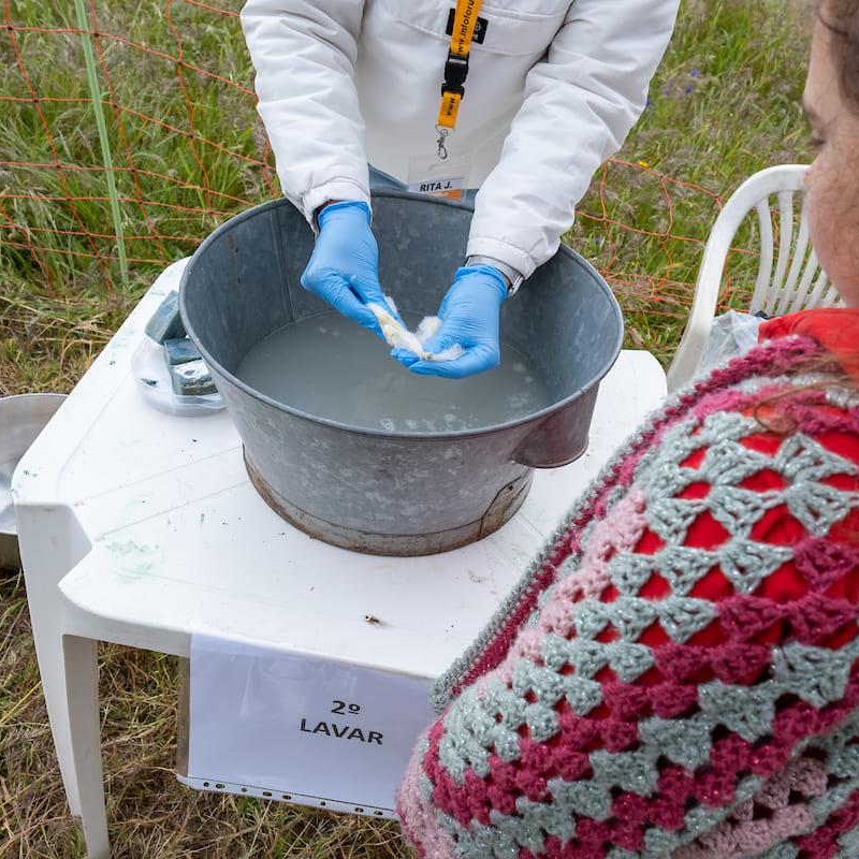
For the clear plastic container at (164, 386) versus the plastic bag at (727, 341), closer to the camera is the clear plastic container.
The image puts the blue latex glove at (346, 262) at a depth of 107 centimeters.
